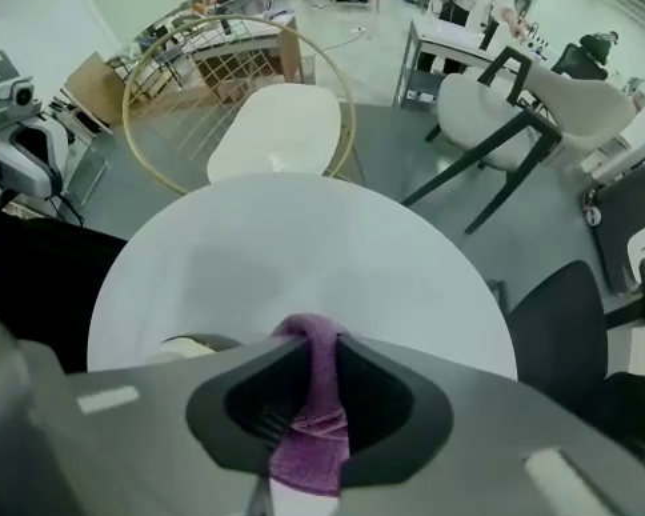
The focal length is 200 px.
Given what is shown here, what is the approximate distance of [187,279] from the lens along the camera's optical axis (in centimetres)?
18.8

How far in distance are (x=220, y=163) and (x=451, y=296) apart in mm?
529

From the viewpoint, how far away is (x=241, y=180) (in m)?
0.207

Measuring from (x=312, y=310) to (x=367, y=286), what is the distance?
0.052 m

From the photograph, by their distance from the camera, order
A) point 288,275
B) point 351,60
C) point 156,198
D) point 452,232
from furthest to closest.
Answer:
point 351,60, point 156,198, point 452,232, point 288,275

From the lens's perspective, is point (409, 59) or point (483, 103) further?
point (409, 59)

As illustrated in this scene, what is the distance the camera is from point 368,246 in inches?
7.06

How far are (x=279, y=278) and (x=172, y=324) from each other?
0.126 meters

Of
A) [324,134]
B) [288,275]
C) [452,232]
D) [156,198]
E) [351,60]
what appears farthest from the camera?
[351,60]

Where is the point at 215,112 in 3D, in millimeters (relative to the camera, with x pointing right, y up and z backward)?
(-772, 1009, -1114)

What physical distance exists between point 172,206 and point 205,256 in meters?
0.088

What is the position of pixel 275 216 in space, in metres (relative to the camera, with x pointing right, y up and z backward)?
(-0.047, 0.041, -0.194)

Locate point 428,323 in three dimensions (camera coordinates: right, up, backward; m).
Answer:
(0.091, -0.058, -0.160)

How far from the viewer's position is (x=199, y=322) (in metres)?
0.178

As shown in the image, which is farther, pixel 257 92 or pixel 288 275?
pixel 257 92

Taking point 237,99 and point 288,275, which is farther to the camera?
point 237,99

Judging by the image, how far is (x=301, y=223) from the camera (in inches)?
7.49

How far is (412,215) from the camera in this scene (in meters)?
0.179

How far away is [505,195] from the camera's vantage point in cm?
50.1

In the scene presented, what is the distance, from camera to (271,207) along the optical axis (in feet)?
0.646

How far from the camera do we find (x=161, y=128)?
114.9cm

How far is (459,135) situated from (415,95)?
0.972m

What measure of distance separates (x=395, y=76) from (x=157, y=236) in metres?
2.267
